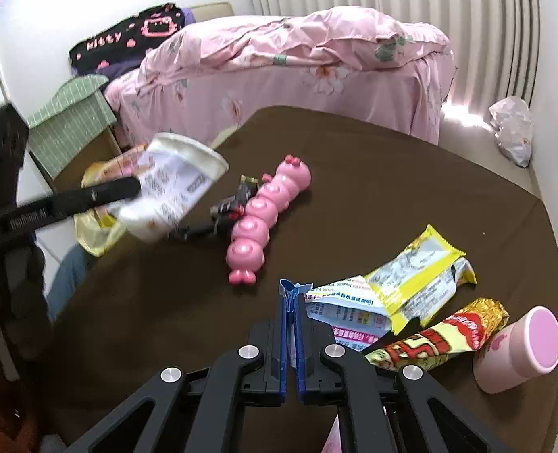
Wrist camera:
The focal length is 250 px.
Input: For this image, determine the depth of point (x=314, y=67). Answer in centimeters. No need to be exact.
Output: Around 45 cm.
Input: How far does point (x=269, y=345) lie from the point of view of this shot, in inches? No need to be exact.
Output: Around 3 in.
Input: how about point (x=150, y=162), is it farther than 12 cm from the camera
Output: Yes.
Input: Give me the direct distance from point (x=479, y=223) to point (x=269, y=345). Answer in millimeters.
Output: Around 286 mm.
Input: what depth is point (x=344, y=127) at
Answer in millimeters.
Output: Around 374 mm.
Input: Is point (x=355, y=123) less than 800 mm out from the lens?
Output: Yes.
